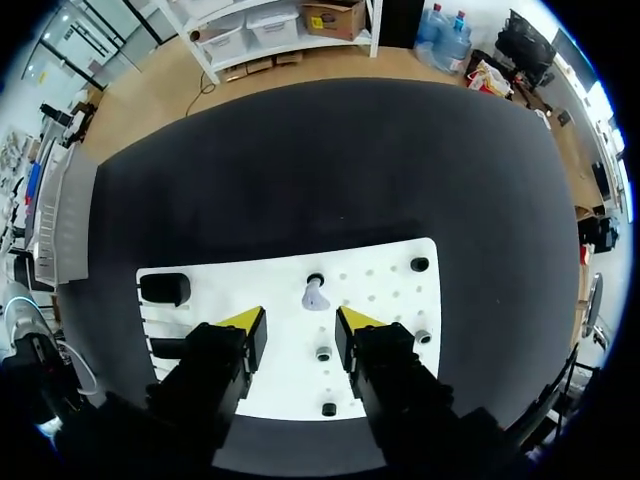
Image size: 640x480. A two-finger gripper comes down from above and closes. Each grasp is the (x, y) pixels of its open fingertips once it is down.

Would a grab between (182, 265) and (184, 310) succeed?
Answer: Yes

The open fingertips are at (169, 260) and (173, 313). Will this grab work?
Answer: Yes

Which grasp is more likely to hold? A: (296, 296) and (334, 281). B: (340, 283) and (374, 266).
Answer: A

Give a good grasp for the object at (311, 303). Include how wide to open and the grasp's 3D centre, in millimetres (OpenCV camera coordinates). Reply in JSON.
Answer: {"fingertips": [[292, 298], [339, 280]], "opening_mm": 37, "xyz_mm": [6, 40, 147]}

